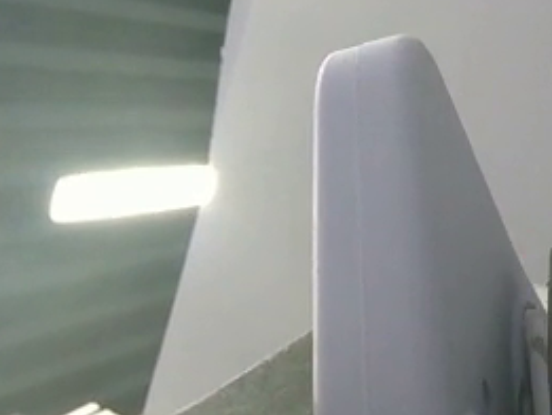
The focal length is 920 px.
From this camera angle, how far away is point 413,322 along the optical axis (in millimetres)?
88

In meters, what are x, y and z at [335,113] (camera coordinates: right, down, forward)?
(0.007, -0.011, 0.106)

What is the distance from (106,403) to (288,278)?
2.633 meters

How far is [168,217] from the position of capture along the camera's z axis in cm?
335.4

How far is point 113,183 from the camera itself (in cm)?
288.6

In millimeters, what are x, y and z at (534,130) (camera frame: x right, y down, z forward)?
(218, -65, 764)

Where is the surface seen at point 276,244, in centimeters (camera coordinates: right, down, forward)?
(0.4, 3.5, 92.9)

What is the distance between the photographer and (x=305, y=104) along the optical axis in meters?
0.890

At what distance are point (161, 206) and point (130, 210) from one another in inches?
4.75

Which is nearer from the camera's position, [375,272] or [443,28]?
[375,272]

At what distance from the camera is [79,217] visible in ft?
9.228

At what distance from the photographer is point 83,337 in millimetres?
3245

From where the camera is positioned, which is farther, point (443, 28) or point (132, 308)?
point (132, 308)

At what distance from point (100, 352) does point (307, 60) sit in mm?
2580

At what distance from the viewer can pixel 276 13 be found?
2.942 ft

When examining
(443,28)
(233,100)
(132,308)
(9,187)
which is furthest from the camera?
(132,308)

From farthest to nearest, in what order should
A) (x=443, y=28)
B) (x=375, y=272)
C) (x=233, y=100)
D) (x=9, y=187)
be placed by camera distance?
(x=9, y=187) > (x=233, y=100) > (x=443, y=28) > (x=375, y=272)

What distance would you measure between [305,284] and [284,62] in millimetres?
214

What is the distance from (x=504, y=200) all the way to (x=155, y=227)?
261.6cm

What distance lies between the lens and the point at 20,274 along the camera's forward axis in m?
2.964

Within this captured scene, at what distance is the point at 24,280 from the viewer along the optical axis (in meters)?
2.981
